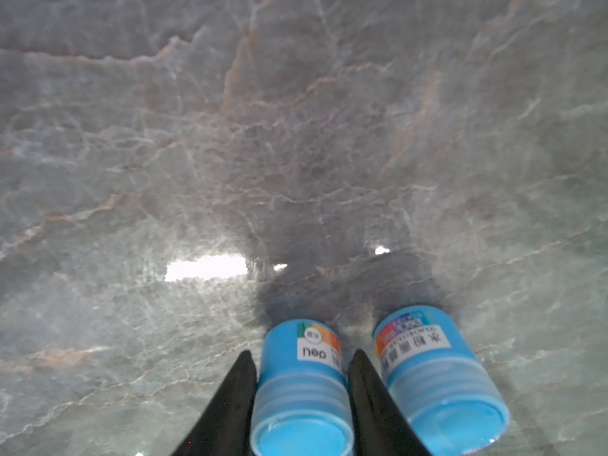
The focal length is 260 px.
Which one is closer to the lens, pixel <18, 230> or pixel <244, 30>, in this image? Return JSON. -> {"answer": "pixel <244, 30>"}
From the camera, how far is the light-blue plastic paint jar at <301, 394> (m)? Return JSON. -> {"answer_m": 0.075}
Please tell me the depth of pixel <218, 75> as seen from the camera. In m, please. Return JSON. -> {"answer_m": 0.067}
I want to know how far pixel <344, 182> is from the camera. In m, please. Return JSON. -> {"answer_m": 0.081}
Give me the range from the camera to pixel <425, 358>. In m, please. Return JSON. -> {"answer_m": 0.085}
